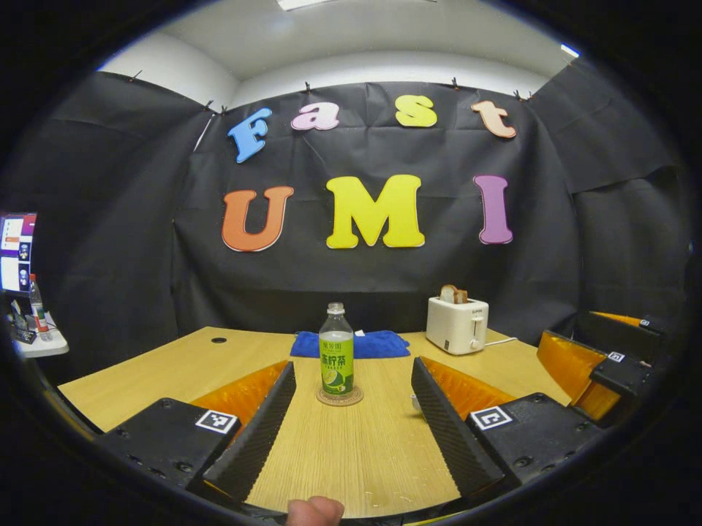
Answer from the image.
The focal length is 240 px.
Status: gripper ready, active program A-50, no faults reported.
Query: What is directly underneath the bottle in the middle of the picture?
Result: A round coaster
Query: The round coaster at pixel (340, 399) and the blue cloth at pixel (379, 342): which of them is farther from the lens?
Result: That's the blue cloth.
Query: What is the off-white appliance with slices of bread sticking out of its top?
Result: It is a toaster.
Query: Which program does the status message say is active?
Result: Program A-50
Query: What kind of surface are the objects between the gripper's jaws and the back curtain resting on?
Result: They are resting on a light wooden tabletop.
